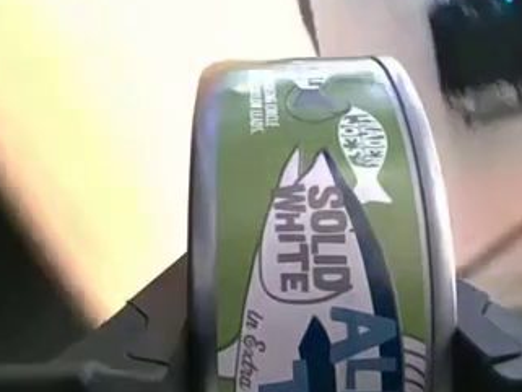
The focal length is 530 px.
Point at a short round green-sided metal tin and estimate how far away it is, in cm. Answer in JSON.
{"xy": [322, 264], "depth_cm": 7.4}
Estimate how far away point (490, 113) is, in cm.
280.1
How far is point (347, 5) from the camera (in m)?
2.177
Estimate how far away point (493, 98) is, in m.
2.773
